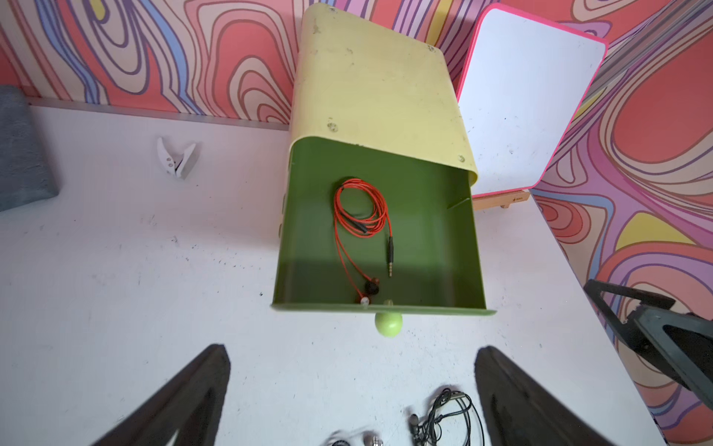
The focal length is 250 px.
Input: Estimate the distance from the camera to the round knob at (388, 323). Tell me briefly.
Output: Somewhere near 206 millimeters.
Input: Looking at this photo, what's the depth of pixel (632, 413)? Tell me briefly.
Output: I'd estimate 466 millimeters.
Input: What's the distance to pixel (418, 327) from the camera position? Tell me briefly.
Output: It's about 401 millimeters away.
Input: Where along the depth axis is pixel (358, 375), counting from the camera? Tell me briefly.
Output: Its depth is about 341 millimeters.
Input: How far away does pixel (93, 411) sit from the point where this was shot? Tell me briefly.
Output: About 247 millimeters from the camera.
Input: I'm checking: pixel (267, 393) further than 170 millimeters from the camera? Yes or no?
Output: Yes
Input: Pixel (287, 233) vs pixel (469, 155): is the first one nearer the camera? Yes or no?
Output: Yes
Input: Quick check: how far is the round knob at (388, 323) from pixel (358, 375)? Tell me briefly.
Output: I'd say 182 millimeters.
